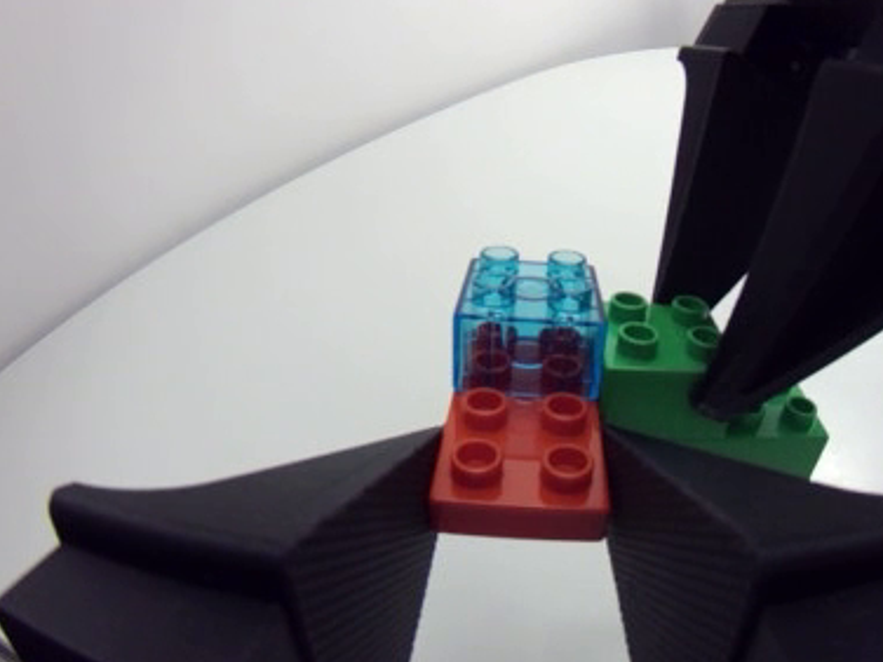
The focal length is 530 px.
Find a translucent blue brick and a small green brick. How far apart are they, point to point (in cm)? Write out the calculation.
Translucent blue brick: at (529, 313), depth ≈ 10.9 cm
Small green brick: at (661, 334), depth ≈ 12.0 cm
Offset in the image plane ≈ 3.1 cm
Depth offset = 12.0 − 10.9 = 1.1 cm
Distance = √(offset in the image plane² + depth offset²) = √(3.1² + 1.1²) = 3.3 cm
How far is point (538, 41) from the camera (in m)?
0.793
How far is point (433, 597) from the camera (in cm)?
22.1
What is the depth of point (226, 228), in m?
0.540
